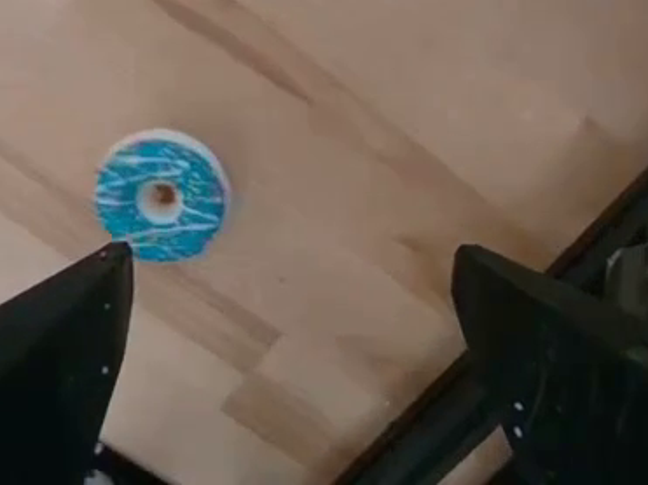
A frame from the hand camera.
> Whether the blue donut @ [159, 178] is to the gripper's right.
Nope.
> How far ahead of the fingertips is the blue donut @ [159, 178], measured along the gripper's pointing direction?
85 mm.
